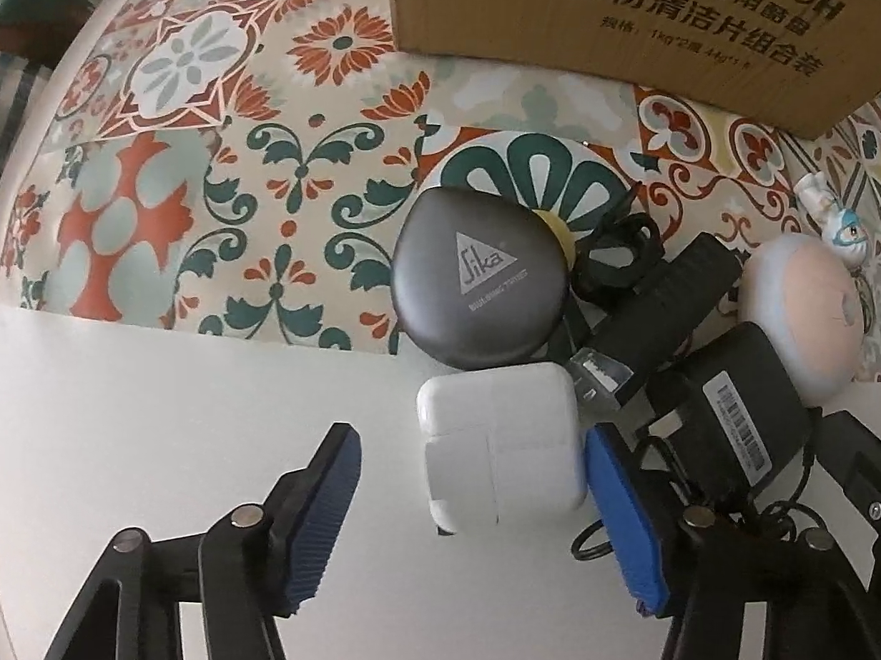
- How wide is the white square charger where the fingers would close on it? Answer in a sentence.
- I'd estimate 1.7 inches.
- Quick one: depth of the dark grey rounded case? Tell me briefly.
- 4.8 inches or so.
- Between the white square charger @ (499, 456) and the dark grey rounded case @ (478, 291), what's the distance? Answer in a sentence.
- They're about 1.8 inches apart.
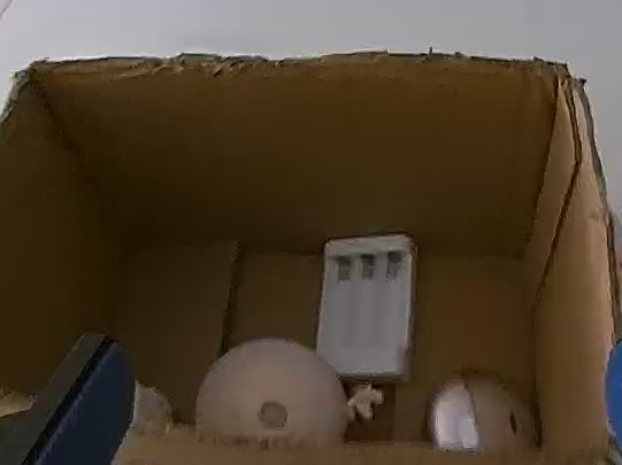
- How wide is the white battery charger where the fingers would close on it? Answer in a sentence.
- I'd estimate 1.9 inches.
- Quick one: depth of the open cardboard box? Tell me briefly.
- 12.6 inches or so.
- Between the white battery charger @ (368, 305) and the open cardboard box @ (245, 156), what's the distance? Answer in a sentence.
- They're about 3.9 inches apart.
